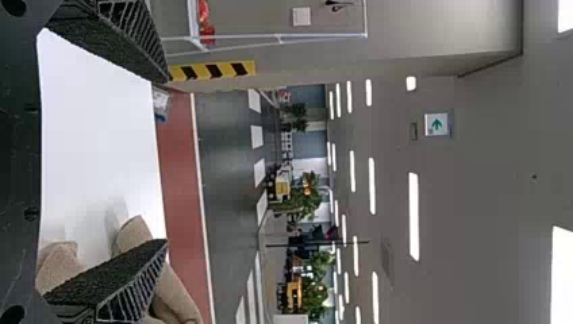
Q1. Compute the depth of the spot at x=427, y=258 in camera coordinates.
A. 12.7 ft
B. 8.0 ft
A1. A.

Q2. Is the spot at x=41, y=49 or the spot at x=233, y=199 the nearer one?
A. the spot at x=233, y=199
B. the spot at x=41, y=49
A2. B.

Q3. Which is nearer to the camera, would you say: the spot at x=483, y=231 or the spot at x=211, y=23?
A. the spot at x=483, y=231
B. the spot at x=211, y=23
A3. B.

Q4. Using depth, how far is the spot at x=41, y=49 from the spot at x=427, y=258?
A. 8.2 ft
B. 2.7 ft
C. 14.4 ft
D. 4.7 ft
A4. C.

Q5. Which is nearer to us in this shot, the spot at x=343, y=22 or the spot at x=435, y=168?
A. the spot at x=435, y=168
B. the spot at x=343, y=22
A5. B.

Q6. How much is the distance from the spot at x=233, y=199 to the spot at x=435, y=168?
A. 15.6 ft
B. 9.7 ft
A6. B.

